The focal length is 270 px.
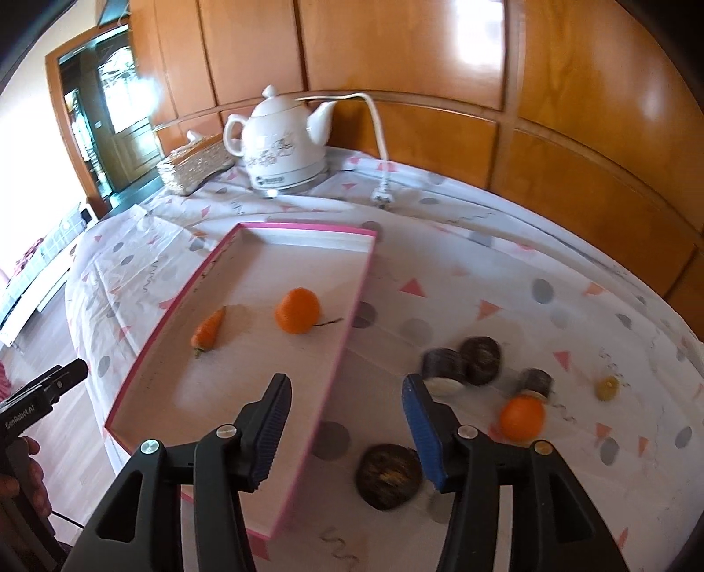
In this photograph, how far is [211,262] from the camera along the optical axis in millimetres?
290

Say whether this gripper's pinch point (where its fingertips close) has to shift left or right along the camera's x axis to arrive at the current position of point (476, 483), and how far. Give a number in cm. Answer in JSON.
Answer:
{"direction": "right", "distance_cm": 3.2}

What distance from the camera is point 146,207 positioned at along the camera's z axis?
0.515 metres

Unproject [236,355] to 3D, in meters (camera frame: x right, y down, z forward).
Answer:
(-0.100, 0.044, 0.231)

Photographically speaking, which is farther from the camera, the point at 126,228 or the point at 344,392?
the point at 126,228

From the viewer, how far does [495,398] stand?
195 millimetres

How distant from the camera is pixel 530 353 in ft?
0.712

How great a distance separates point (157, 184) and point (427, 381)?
904mm

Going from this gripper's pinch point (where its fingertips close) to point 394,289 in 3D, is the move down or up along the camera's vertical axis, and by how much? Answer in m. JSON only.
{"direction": "up", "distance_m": 0.054}

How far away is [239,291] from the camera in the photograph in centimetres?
28.2

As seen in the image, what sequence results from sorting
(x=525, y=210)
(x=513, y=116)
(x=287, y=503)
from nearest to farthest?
(x=287, y=503) < (x=513, y=116) < (x=525, y=210)

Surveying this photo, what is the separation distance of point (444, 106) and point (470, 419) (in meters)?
0.411

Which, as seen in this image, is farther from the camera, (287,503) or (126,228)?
(126,228)

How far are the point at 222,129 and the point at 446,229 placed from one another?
753mm

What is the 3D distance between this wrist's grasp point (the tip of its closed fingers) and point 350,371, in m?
0.090

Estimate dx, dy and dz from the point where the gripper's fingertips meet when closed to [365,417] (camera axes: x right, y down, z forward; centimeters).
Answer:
(1.3, 4.7, 6.5)

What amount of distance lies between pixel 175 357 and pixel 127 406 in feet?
0.250

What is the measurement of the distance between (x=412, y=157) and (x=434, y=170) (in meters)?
0.043

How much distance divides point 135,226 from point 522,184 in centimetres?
75.7

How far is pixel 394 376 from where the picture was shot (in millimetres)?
214

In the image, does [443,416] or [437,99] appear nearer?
[443,416]

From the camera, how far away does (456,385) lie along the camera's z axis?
0.182m

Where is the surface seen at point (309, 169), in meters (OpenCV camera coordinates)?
(-0.063, -0.232, 0.413)

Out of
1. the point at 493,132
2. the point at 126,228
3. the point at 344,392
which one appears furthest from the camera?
the point at 126,228

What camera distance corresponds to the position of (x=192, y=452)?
0.219 feet

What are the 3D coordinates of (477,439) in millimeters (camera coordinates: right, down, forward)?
(40, 41, 69)

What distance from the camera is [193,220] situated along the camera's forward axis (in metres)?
0.422
